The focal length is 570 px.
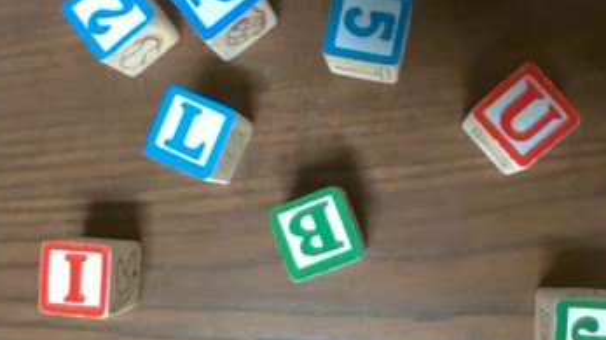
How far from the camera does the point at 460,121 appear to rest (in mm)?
246

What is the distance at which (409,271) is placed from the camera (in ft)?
0.80

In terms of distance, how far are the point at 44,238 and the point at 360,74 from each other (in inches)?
6.46

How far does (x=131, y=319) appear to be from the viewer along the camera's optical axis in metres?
0.26

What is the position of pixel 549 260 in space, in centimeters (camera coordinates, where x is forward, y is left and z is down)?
(23.5, -10.6, 3.9)

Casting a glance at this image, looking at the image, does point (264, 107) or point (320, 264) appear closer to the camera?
point (320, 264)

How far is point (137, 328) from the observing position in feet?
0.85

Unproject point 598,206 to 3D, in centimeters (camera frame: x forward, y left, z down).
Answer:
(23.4, -12.6, 1.5)

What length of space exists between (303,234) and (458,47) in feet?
0.35

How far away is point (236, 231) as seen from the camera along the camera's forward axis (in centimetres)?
25.6

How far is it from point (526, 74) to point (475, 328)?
108 mm

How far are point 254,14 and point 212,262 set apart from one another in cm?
10.8

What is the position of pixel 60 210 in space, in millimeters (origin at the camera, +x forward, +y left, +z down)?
(269, 112, 19)

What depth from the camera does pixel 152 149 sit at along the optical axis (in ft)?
0.76

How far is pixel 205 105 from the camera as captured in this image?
0.23m

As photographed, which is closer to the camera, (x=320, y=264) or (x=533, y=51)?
(x=320, y=264)

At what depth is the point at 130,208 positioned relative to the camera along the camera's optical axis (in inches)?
10.40

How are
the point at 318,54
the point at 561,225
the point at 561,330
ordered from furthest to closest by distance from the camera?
the point at 318,54, the point at 561,225, the point at 561,330

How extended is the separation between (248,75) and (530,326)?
166mm

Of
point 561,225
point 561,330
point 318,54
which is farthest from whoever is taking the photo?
point 318,54

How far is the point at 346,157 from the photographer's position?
0.825 ft

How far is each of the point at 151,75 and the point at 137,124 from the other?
0.02m

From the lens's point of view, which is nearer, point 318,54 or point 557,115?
point 557,115
